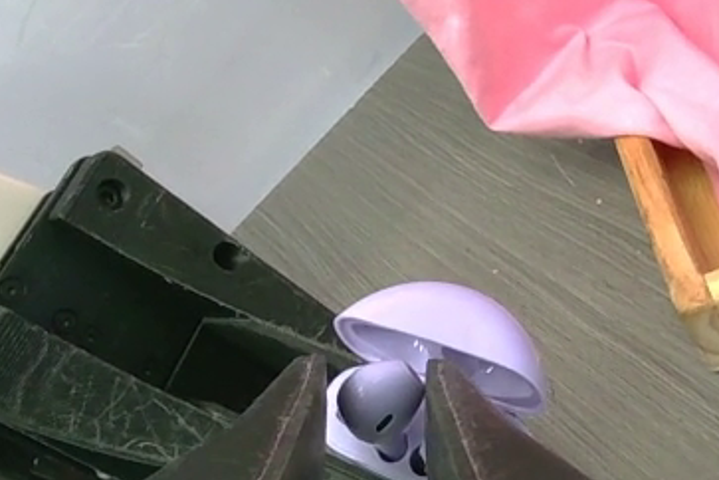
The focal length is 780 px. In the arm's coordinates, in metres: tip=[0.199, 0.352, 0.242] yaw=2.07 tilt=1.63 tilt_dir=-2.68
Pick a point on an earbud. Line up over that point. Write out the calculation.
Earbud: at (381, 397)
Where the gripper would land: (396, 396)
Error right in the image ≈ -0.003 m
Error up in the image ≈ 0.001 m
Image right, in the arm's axes = (cos(yaw), sin(yaw)) = (cos(2.07), sin(2.07)) = (-0.479, 0.878)
Image up, in the arm's axes = (-sin(yaw), cos(yaw)) = (-0.878, -0.479)
Move = error right × image right + error up × image up = -0.003 × (-0.479, 0.878) + 0.001 × (-0.878, -0.479) = (0.001, -0.003) m
Goal = tip + move = (0.199, 0.352) + (0.001, -0.003) = (0.200, 0.349) m
Distance to move = √(0.001² + (-0.003)²) = 0.003 m
Lined up before moving (within 0.02 m)? 0.003 < 0.02, so yes
